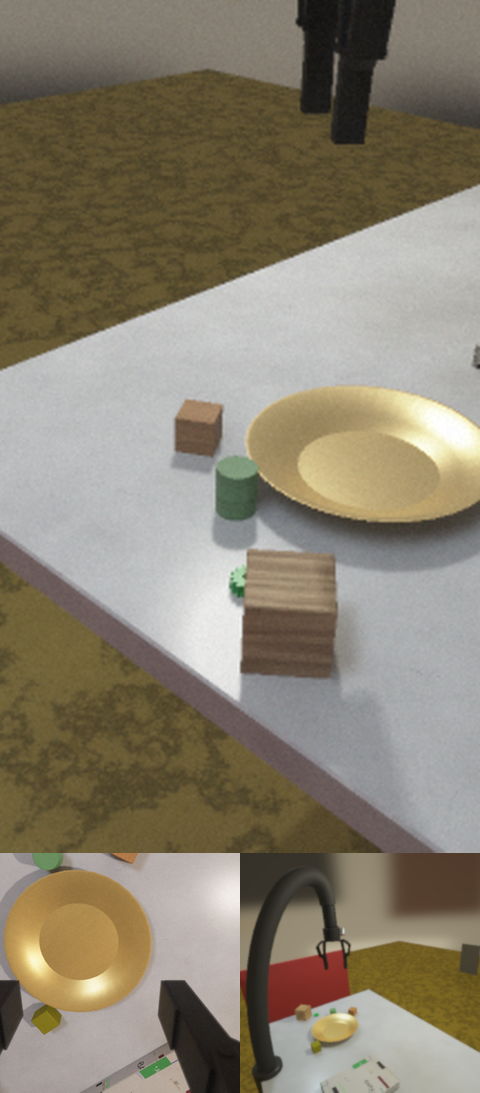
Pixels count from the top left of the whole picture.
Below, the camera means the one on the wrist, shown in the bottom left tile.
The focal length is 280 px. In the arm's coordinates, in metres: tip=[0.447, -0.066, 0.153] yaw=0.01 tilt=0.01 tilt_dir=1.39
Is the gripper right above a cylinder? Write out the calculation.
Cylinder: at (48, 860)
Spot straight below the gripper: (96, 909)
Error right in the image ≈ -0.052 m
Error up in the image ≈ 0.059 m
Image right, in the arm's axes = (cos(yaw), sin(yaw)) = (cos(0.01), sin(0.01)) = (1.000, 0.010)
Image up, in the arm's axes = (-sin(yaw), cos(yaw)) = (-0.010, 1.000)
Move = error right × image right + error up × image up = -0.052 × (1.000, 0.010) + 0.059 × (-0.010, 1.000) = (-0.053, 0.058) m
Target = tip + move = (0.447, -0.066) + (-0.053, 0.058) = (0.394, -0.008) m
Length of the move = √((-0.053)² + 0.058²) = 0.079 m
Lined up (within 0.02 m)? 0.079 ≥ 0.02, so no
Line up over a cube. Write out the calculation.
Cube: at (46, 1018)
Spot straight below the gripper: (96, 909)
Error right in the image ≈ -0.070 m
Error up in the image ≈ -0.146 m
Image right, in the arm's axes = (cos(yaw), sin(yaw)) = (cos(0.01), sin(0.01)) = (1.000, 0.010)
Image up, in the arm's axes = (-sin(yaw), cos(yaw)) = (-0.010, 1.000)
Move = error right × image right + error up × image up = -0.070 × (1.000, 0.010) + (-0.146) × (-0.010, 1.000) = (-0.069, -0.147) m
Target = tip + move = (0.447, -0.066) + (-0.069, -0.147) = (0.378, -0.213) m
Length of the move = √((-0.069)² + (-0.147)²) = 0.162 m
Lined up already (within 0.02 m)? 0.162 ≥ 0.02, so no
